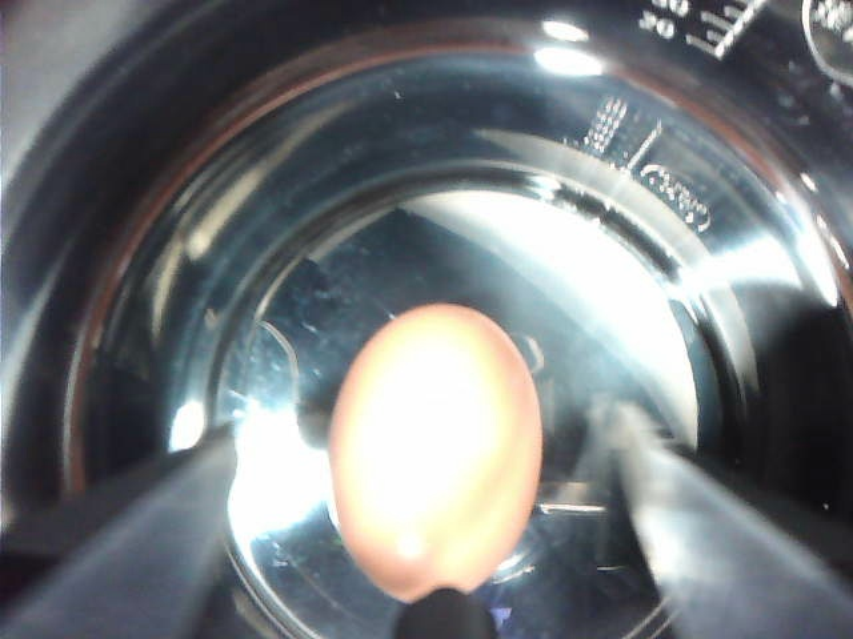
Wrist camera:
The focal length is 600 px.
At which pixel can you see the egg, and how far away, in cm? (x=436, y=446), 10.1 cm
